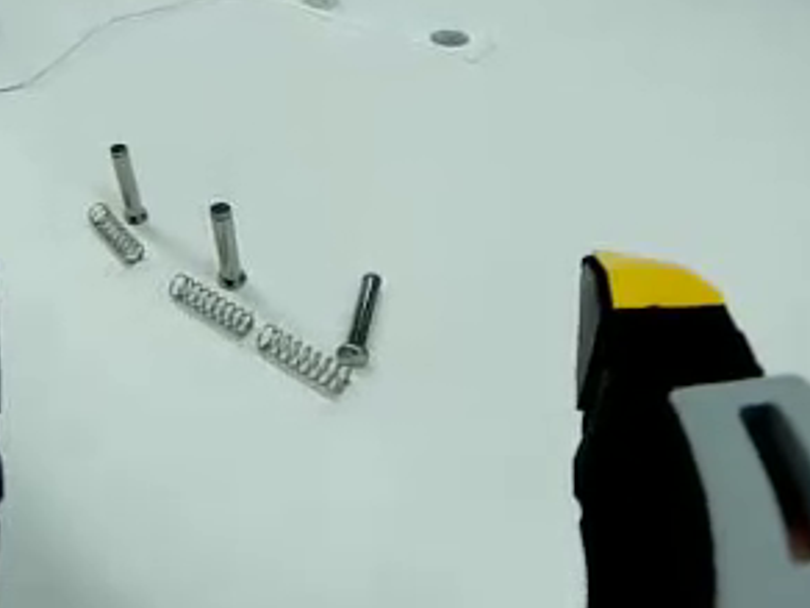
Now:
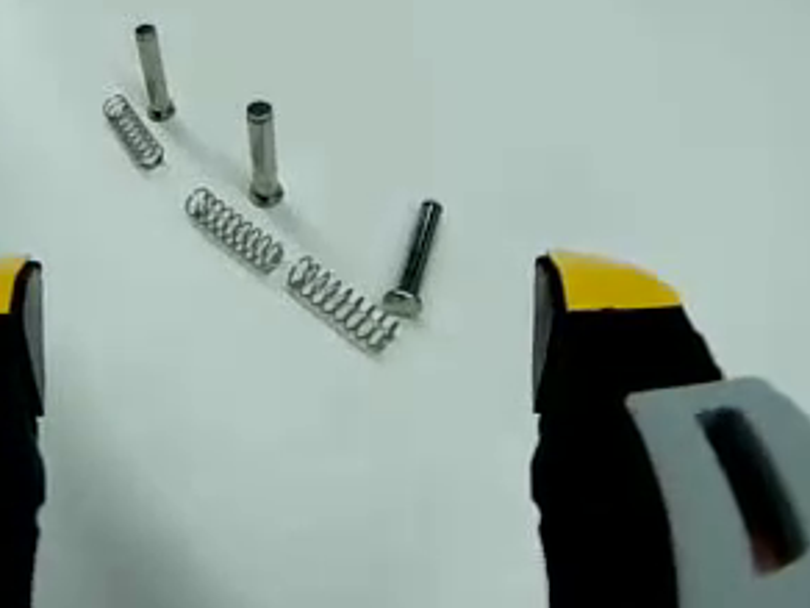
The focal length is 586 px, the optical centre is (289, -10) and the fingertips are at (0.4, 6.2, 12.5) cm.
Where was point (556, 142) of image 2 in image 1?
[480, 216]
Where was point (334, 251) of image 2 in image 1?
[293, 318]
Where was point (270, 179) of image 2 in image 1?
[234, 266]
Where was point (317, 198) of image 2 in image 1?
[274, 280]
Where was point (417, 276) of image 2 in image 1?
[363, 334]
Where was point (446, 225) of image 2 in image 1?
[384, 292]
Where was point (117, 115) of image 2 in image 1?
[101, 220]
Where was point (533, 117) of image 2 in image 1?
[460, 197]
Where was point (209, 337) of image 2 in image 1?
[197, 393]
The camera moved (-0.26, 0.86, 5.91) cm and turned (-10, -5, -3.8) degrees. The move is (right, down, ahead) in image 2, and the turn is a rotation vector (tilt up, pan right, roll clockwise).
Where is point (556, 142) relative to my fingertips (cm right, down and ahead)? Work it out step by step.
In image 1: (480, 216)
Lens distortion: too large to triangulate
Depth by eye ≈ 29.5 cm
Right of the camera ≈ 14.9 cm
Down from the camera ≈ 8.5 cm
Offset = (right, down, depth) - fingertips = (14.9, 8.5, 29.5) - (0.4, 6.2, 12.5) = (14.5, 2.3, 17.0) cm
If I closed now, would that point be between the fingertips? no
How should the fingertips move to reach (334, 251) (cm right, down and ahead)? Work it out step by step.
In image 1: (293, 318)
Lens distortion: too large to triangulate
Depth by eye ≈ 24.6 cm
Right of the camera ≈ 2.0 cm
Down from the camera ≈ 11.8 cm
Offset = (right, down, depth) - fingertips = (2.0, 11.8, 24.6) - (0.4, 6.2, 12.5) = (1.6, 5.6, 12.1) cm
If I closed now, would that point be between the fingertips? no
